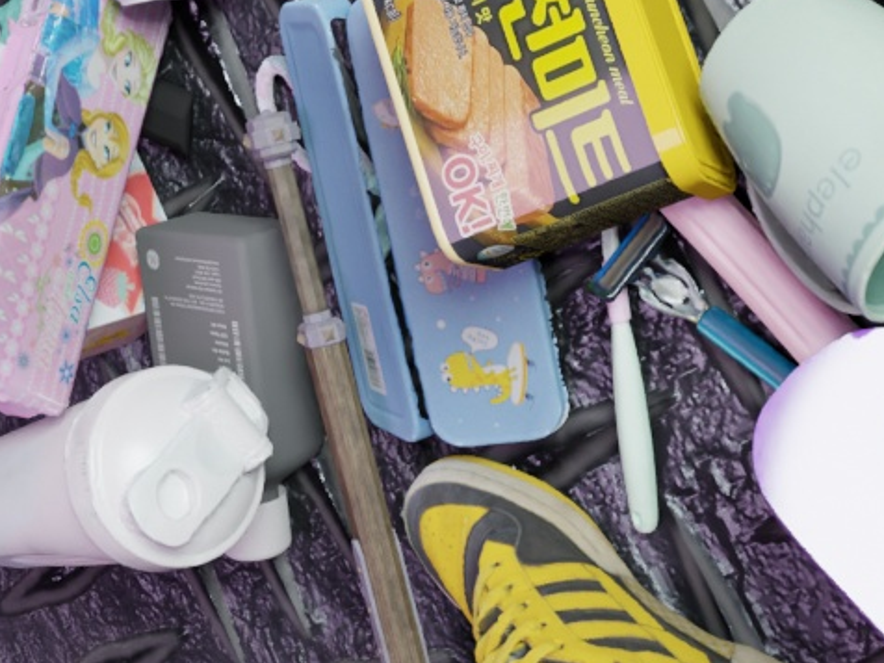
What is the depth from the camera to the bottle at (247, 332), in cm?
86.9
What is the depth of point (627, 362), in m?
0.708
